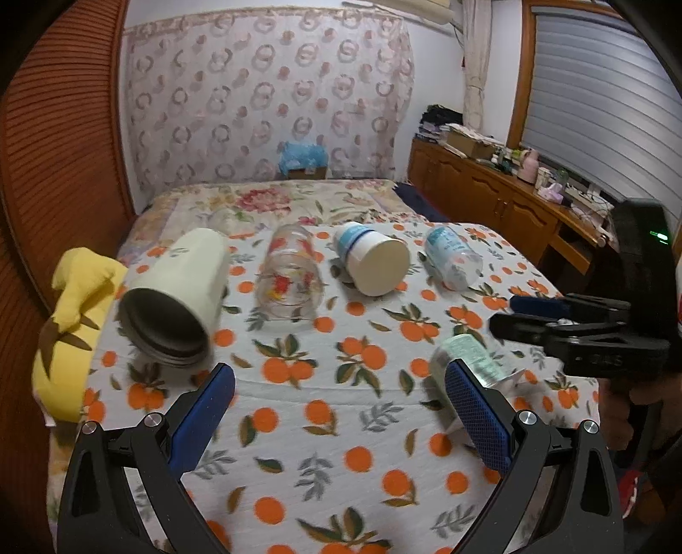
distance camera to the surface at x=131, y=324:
0.180 m
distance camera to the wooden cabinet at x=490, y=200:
1.388 m
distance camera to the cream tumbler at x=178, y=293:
0.164 m
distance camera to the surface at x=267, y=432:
0.174 m
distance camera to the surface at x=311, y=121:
1.749 m
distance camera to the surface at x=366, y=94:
1.665 m
